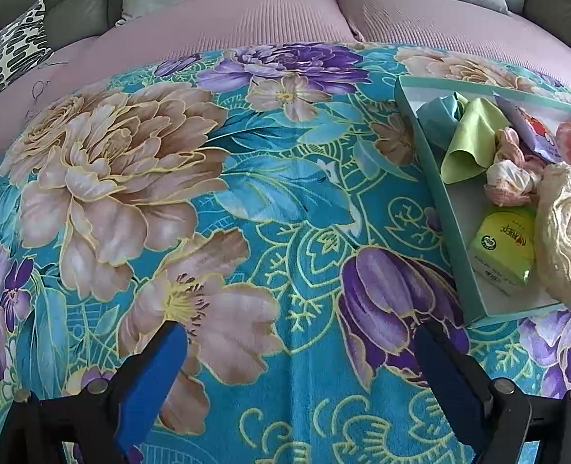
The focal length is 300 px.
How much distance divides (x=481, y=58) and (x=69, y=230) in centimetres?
58.4

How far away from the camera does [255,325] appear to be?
172mm

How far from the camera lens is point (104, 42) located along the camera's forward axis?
538 millimetres

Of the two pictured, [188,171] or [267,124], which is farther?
[267,124]

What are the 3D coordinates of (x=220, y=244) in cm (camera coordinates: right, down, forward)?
(-4.5, 0.9, 20.3)

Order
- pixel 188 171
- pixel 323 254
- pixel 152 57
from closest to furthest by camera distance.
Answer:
pixel 323 254, pixel 188 171, pixel 152 57

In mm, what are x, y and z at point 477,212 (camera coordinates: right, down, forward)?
(144, -16, 192)

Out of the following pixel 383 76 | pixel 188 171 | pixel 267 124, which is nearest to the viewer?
pixel 188 171

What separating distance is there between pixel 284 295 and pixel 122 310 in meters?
0.117

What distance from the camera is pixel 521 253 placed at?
0.485 feet

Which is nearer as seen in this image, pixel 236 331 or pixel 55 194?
pixel 236 331

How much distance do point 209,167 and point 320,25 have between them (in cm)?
38.1

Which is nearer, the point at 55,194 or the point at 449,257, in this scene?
the point at 449,257

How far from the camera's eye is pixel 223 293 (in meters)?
0.185

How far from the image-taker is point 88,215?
9.20 inches

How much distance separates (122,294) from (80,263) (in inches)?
2.42

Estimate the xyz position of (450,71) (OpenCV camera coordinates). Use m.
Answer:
(0.209, -0.209, 0.301)

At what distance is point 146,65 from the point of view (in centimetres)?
39.5

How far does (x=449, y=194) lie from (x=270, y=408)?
19.4cm

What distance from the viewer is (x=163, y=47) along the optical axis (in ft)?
1.400

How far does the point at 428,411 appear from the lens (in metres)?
0.133

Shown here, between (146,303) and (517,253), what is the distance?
24.9 centimetres

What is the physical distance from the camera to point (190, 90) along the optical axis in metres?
0.315
